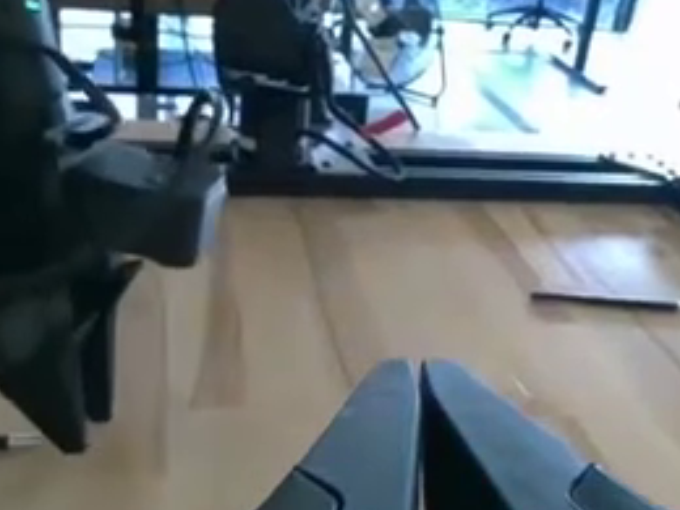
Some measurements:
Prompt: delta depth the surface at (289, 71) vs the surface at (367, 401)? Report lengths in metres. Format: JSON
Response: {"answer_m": 0.555}

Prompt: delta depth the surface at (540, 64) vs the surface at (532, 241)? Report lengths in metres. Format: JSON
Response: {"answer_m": 3.927}

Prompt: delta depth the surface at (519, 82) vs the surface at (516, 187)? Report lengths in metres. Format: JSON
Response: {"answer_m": 3.485}

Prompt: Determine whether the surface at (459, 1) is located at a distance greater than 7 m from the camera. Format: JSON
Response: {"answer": false}

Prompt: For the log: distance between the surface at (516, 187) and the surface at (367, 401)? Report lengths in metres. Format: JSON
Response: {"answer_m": 0.676}

